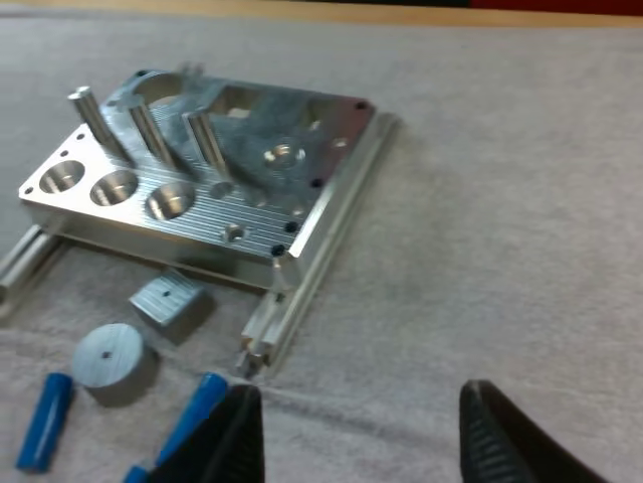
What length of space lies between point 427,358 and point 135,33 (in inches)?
22.41

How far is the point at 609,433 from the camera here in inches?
14.20

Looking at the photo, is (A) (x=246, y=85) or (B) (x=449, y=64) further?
(B) (x=449, y=64)

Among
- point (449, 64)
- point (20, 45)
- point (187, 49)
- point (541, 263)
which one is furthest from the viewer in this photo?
point (20, 45)

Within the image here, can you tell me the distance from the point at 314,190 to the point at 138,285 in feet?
0.535

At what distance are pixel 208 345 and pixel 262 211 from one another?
0.104 meters

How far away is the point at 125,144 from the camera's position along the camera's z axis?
0.512 metres

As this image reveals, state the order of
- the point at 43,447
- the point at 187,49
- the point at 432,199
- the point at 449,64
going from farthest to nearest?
1. the point at 187,49
2. the point at 449,64
3. the point at 432,199
4. the point at 43,447

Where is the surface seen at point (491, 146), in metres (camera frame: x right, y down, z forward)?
(0.141, -0.091, 0.535)

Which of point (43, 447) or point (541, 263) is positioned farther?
point (541, 263)

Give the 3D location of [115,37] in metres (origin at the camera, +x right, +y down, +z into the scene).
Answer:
(-0.262, -0.261, 0.754)

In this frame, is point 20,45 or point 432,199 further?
point 20,45

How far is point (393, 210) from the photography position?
50.1 cm

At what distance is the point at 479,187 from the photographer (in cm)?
50.4

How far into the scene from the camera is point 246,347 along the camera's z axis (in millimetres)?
415

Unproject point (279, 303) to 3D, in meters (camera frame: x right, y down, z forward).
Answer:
(-0.035, 0.037, 0.430)

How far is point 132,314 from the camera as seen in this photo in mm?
468

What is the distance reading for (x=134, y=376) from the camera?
0.402 meters

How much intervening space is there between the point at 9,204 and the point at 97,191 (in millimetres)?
144

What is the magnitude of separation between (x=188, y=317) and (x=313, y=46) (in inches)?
14.83

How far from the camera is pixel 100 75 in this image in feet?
2.293

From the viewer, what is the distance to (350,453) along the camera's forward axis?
375 mm

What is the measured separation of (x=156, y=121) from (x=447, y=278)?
28.1cm
